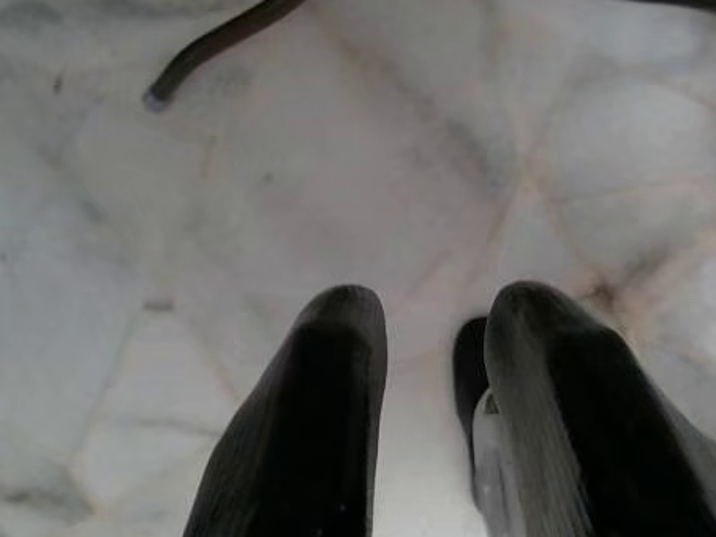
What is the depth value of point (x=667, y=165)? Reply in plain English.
60.8 cm or so.
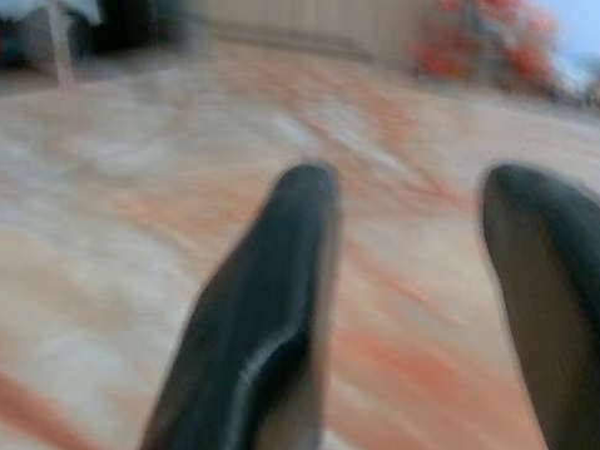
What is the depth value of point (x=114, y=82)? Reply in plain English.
88.9 cm or so.
